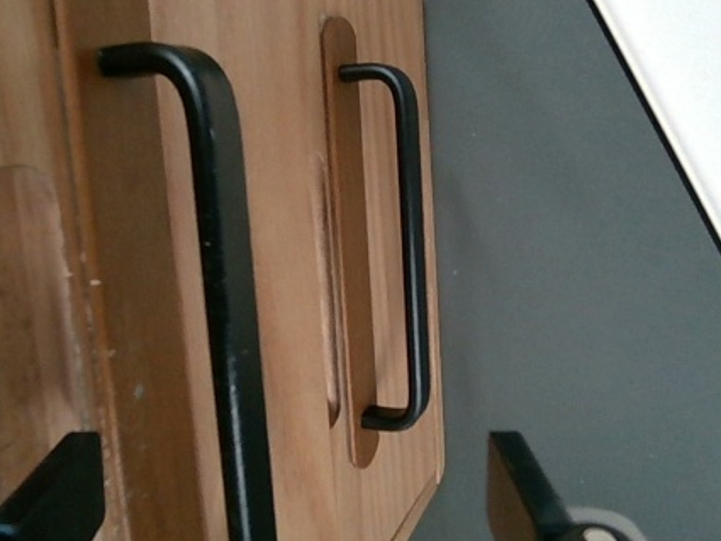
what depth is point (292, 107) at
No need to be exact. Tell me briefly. Point (292, 107) appears at a camera distance of 248 millimetres.
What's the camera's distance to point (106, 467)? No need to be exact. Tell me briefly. The depth of point (106, 467) is 157 millimetres.
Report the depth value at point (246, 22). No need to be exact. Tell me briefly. The depth of point (246, 22) is 216 millimetres.
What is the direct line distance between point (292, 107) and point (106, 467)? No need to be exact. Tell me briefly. The estimated distance from point (106, 467) to point (292, 107) is 147 millimetres.
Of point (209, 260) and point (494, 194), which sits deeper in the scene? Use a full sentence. Of point (209, 260) and point (494, 194), the more distant from the viewpoint is point (494, 194).
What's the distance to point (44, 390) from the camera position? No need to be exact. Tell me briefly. The range from the camera to point (44, 390) is 152 millimetres.
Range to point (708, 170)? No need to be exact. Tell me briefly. Point (708, 170) appears at a camera distance of 350 millimetres.
